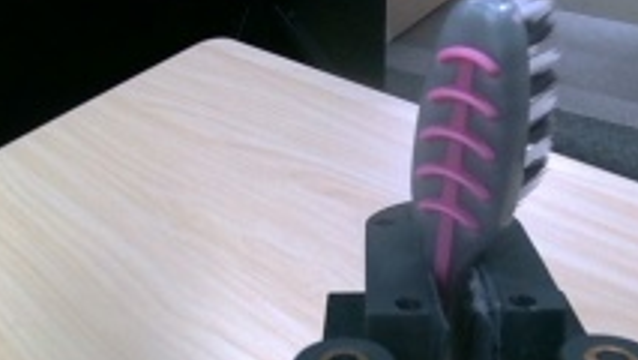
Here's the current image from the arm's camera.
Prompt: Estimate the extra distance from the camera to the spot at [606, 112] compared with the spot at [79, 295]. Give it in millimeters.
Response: 1206mm

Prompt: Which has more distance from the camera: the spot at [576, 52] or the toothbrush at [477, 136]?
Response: the spot at [576, 52]

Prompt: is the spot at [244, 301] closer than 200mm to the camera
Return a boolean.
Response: false

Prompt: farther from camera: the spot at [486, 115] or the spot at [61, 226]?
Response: the spot at [61, 226]

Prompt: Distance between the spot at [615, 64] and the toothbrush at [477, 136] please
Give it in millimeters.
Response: 1717mm

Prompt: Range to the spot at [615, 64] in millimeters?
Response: 1606mm

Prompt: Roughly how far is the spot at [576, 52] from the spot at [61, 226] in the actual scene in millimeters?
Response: 1572mm

